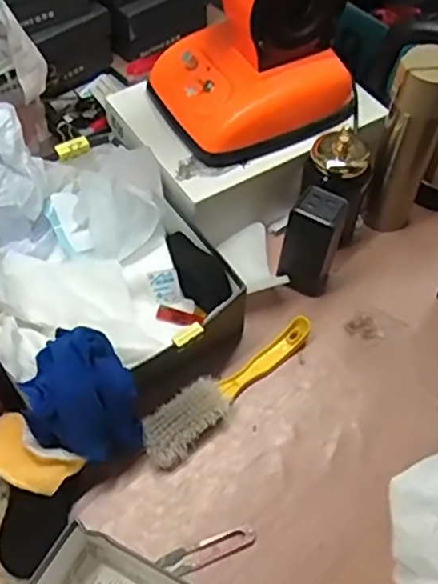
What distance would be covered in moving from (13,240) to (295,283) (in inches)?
13.64

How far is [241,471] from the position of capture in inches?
26.10

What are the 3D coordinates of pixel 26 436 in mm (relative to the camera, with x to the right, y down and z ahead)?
(-191, 143, 627)

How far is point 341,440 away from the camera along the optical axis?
676 millimetres

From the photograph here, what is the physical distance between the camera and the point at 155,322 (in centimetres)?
71.2

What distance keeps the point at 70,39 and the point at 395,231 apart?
607 millimetres

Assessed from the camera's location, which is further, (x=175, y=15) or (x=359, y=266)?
(x=175, y=15)

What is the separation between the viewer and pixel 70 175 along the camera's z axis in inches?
31.55

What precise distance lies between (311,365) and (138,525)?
10.45 inches

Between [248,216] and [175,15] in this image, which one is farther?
[175,15]

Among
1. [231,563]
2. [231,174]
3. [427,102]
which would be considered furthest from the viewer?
[231,174]

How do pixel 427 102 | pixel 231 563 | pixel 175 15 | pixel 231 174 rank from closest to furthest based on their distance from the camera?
pixel 231 563 < pixel 427 102 < pixel 231 174 < pixel 175 15

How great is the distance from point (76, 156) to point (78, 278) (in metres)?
0.179

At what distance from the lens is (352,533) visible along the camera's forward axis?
0.620 metres

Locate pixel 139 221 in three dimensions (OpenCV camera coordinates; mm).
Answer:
(-93, -83, 751)

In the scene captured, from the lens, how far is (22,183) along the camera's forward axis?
2.436 ft

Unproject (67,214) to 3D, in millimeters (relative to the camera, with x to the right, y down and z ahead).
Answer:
(-186, -96, 787)

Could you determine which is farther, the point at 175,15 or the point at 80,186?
the point at 175,15

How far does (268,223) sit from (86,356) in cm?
33.2

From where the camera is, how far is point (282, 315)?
77.5 cm

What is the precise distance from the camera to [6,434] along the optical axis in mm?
633

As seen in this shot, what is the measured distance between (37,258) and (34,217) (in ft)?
0.172

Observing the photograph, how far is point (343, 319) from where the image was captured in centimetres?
76.9
